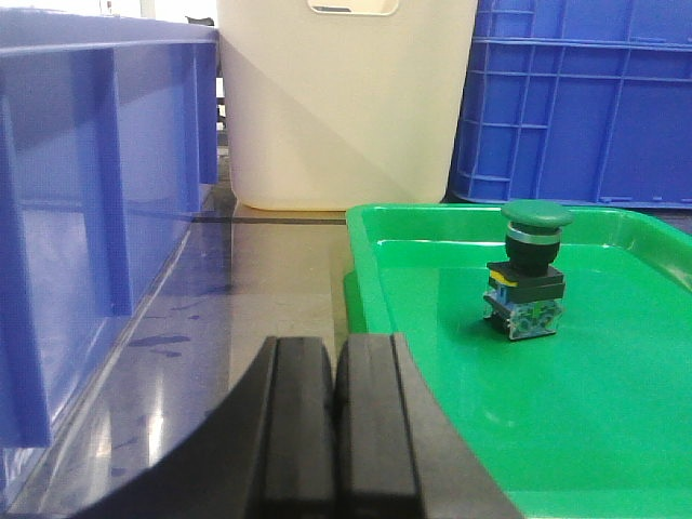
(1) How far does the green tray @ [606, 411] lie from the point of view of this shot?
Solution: About 0.257 m.
